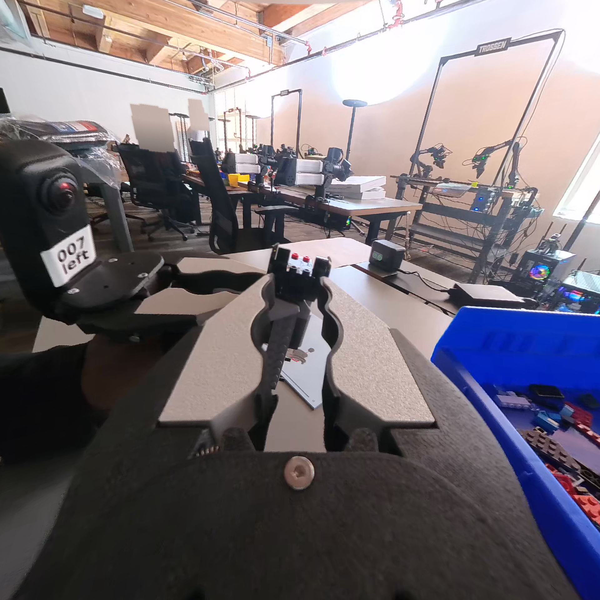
> Is point column 487, row 178 or is point column 161, row 279 the farther one from the camera?
Point column 487, row 178.
> Is point column 335, row 428 or is point column 44, row 183 the farther one from the camera?
Point column 335, row 428.
> Is point column 102, row 420 or is point column 475, row 371 the farther one from the camera?
Point column 475, row 371.
> What's the z-distance of point column 88, row 53 from the camera? Measure in cm.
472.0 centimetres.
> how far away is point column 335, row 428 from point column 44, row 183
Measure in cm.
27.9 centimetres.
